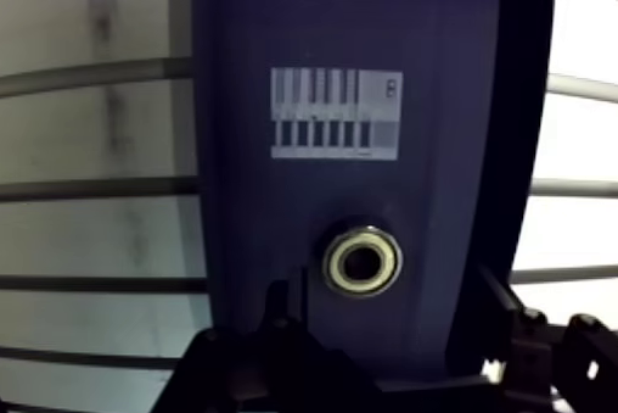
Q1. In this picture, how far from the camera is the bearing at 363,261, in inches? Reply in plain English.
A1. In camera coordinates, the bearing at 363,261 has a depth of 7.9 inches.

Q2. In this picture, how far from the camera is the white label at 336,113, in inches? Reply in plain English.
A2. In camera coordinates, the white label at 336,113 has a depth of 6.9 inches.

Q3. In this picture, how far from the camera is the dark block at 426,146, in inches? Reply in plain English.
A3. In camera coordinates, the dark block at 426,146 has a depth of 7.2 inches.

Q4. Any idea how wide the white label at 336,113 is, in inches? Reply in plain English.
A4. The span of the white label at 336,113 from edge to edge is 1.4 inches.

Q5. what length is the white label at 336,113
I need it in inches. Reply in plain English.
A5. At its longest, the white label at 336,113 measures roughly 2.0 inches.

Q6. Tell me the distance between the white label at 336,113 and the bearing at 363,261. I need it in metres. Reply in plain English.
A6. The estimated distance from the bearing at 363,261 to the white label at 336,113 is 0.065 metres.

